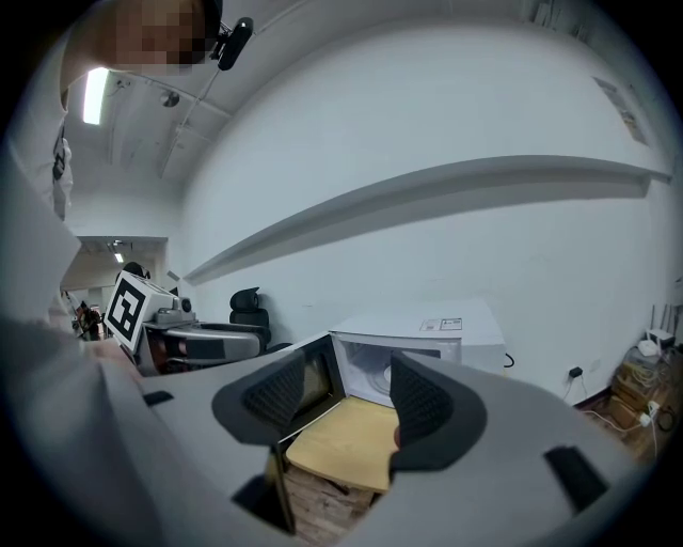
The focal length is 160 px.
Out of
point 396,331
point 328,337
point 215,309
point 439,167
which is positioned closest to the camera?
point 396,331

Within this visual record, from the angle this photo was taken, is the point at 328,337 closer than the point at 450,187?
Yes

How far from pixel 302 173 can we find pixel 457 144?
0.736 meters

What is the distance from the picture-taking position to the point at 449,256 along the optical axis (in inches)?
25.14

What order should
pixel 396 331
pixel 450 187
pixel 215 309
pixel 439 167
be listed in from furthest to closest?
pixel 215 309 → pixel 450 187 → pixel 439 167 → pixel 396 331

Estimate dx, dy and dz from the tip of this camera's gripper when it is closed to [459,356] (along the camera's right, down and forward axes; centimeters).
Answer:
(23.2, 10.9, 14.3)

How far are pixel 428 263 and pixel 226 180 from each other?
1.691 metres

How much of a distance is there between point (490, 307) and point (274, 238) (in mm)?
1325

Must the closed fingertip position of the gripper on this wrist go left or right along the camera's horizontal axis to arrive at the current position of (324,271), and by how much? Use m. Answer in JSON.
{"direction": "left", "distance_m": 0.095}

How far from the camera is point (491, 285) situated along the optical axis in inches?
21.93

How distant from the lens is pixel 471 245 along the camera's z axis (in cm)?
59.4

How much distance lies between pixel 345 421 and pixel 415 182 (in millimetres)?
925

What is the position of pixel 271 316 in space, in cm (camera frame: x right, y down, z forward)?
(-55.1, 34.7, 117.1)

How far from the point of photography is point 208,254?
131.6 cm

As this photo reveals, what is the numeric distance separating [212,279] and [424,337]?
7.243 ft

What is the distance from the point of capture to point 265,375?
6.0 cm

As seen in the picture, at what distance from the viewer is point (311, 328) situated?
39.36 inches

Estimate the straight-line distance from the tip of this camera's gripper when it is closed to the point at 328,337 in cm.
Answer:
37.5

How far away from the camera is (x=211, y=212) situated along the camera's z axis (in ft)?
4.188

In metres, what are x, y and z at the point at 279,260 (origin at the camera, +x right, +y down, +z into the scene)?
(-0.448, -0.085, 1.091)

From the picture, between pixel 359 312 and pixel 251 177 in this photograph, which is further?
pixel 251 177

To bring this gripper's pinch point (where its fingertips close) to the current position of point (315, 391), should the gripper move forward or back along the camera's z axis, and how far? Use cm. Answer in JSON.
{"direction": "forward", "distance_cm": 30.4}

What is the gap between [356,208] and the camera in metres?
0.821

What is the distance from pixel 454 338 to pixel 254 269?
135.6 centimetres

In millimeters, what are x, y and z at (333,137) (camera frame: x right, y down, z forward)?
(-46, -691, 684)

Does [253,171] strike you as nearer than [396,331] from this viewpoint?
No

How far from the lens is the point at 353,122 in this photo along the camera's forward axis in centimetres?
63.4
